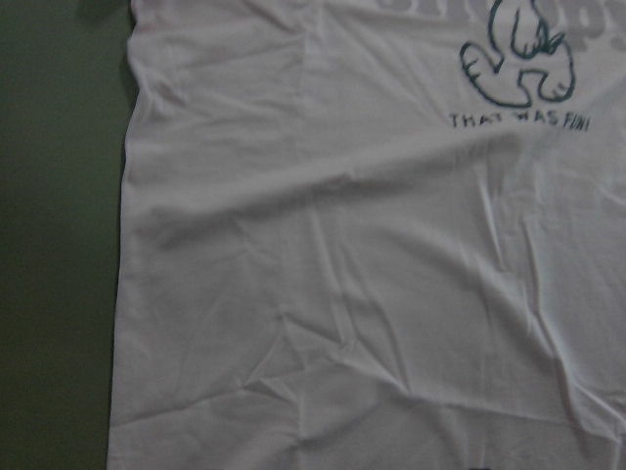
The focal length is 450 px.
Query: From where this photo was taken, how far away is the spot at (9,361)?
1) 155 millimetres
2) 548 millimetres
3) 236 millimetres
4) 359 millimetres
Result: 3
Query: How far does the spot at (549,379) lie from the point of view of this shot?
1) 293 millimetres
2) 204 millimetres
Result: 1
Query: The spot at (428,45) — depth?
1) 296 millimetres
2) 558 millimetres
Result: 1
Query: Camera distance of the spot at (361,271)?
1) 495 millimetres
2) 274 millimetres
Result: 2
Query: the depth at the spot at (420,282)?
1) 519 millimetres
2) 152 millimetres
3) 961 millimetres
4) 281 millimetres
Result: 4
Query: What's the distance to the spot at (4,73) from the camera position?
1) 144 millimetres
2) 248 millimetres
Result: 2
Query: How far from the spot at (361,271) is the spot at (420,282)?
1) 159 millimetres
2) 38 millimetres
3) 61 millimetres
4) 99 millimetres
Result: 2
